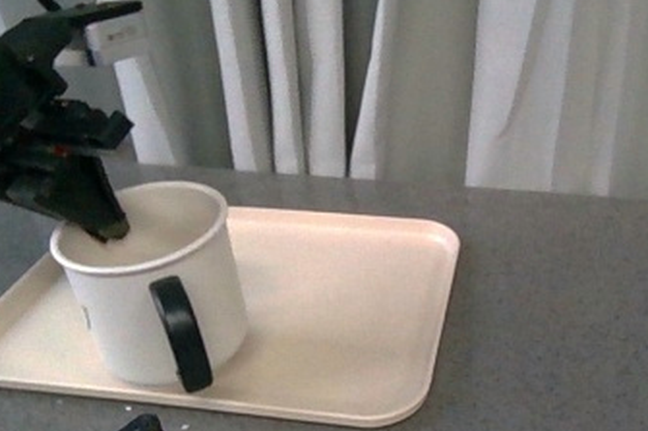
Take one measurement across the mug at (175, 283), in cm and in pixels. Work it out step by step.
True size: about 9.2 cm
Edges: (88, 325), (233, 256)
Size in pixels = sqrt((233 - 88)^2 + (325 - 256)^2) = 161 px
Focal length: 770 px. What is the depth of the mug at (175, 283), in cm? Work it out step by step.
Distance = focal length * true size / size in pixels = 770 * 9.2 / 161 = 44.0 cm
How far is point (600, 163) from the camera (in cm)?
65.3
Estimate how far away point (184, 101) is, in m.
0.723
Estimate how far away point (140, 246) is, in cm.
46.0
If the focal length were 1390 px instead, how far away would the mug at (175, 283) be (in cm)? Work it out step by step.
Distance = focal length * true size / size in pixels = 1390 * 9.2 / 161 = 79.4 cm
